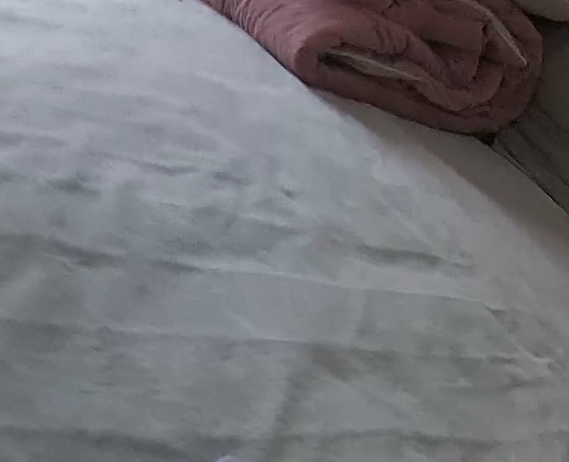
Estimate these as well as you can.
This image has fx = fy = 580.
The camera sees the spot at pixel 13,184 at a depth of 30.7 centimeters.
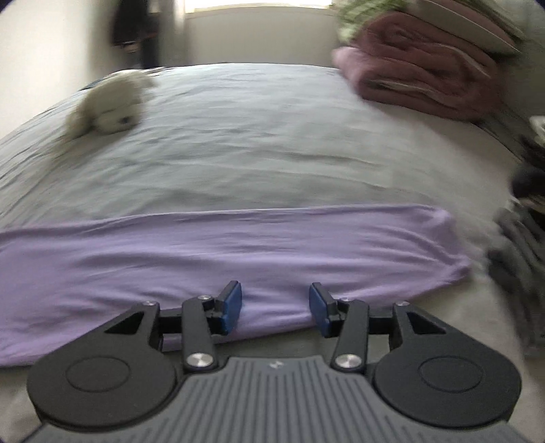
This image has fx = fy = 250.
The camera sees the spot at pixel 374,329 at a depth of 8.4 centimeters.
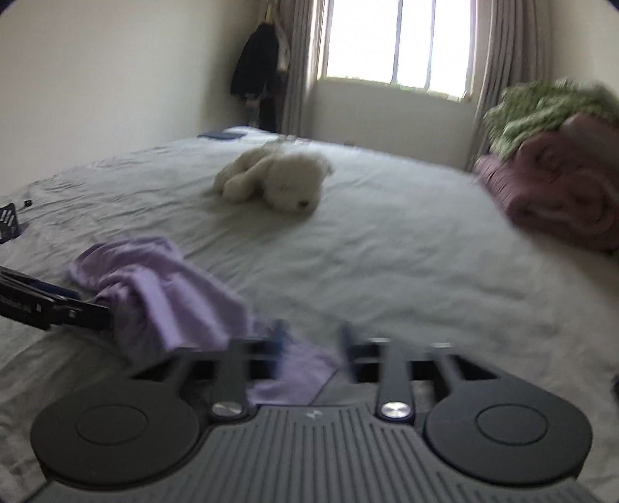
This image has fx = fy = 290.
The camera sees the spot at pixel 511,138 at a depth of 71.0 centimeters.
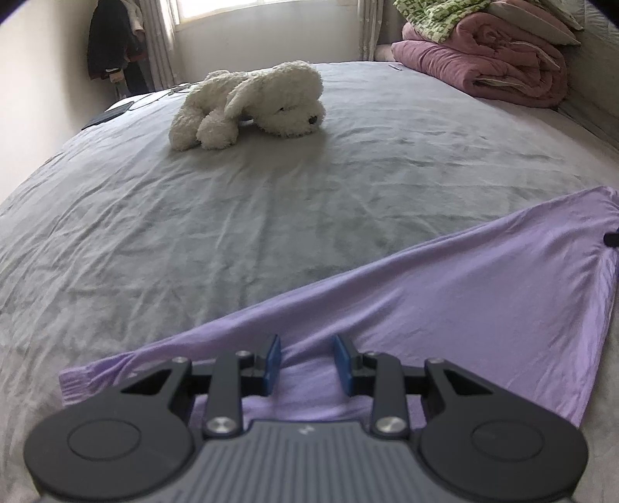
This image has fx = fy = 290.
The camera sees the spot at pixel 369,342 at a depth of 15.9 centimeters.
